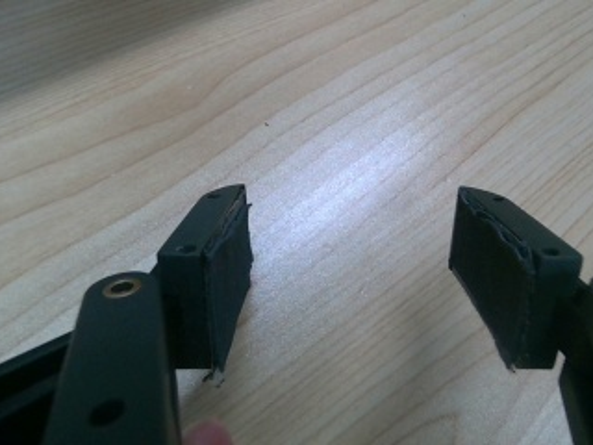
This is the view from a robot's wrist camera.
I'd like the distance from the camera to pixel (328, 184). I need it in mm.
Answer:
130 millimetres
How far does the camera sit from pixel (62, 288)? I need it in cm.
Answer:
11.0 centimetres
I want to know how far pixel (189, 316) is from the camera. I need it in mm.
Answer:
75 millimetres
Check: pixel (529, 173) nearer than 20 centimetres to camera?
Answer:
Yes
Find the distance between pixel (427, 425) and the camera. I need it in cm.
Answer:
10.4 centimetres
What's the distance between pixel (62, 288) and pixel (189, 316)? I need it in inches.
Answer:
2.2 inches
